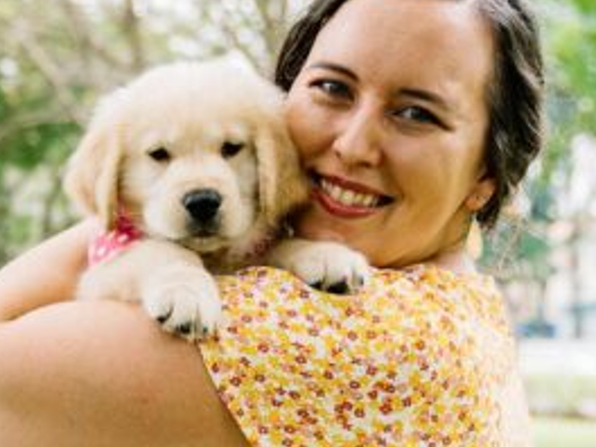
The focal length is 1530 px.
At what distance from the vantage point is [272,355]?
209cm

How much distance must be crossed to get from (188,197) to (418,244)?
1.49 ft

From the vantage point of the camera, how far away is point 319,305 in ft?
6.96

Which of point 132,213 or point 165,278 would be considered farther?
point 132,213

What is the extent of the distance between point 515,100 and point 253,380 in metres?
0.69

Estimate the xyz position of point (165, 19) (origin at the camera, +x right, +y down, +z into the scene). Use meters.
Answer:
(-1.58, -2.46, 18.34)

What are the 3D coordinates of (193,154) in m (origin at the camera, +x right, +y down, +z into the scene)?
(-0.19, -0.13, 2.81)

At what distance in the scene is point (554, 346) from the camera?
67.1 metres

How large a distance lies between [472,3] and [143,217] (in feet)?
2.56

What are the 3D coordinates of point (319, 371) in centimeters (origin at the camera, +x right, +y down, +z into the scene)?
(3, 20, 207)

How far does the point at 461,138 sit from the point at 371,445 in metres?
0.51

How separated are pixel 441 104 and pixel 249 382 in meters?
0.53

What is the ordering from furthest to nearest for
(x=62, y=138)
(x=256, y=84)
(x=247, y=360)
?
(x=62, y=138) > (x=256, y=84) > (x=247, y=360)

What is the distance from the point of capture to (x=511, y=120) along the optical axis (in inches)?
97.3

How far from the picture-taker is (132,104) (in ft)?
9.60

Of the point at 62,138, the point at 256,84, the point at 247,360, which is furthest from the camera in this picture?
the point at 62,138

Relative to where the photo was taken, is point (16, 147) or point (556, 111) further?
point (16, 147)

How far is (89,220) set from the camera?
9.33ft

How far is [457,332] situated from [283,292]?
0.25 m

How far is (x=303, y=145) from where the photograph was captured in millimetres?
2488

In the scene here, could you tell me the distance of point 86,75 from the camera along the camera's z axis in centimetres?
1936

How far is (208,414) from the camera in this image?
82.6 inches

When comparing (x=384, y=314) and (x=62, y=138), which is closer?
(x=384, y=314)
